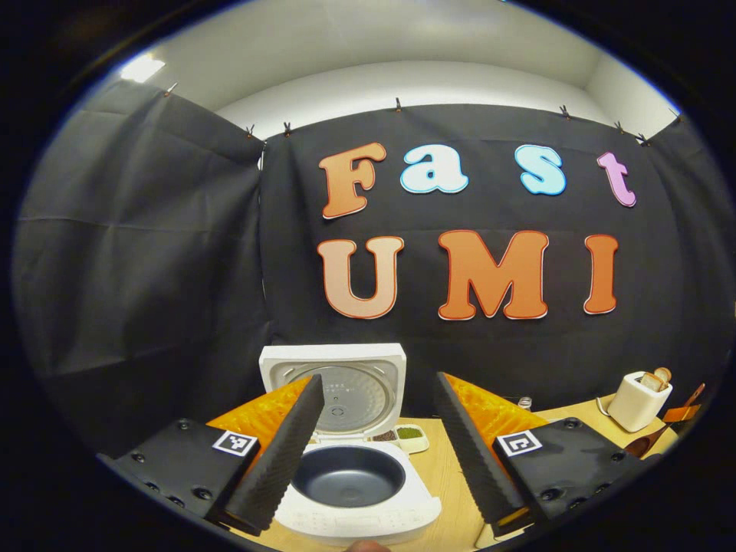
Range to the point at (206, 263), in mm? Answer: 710 millimetres
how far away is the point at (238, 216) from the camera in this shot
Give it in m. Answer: 0.888 metres
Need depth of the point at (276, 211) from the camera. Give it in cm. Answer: 100.4 centimetres
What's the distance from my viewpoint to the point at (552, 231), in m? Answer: 0.592 metres
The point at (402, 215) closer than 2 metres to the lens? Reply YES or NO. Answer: YES
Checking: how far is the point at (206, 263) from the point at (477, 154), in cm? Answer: 101.0 centimetres
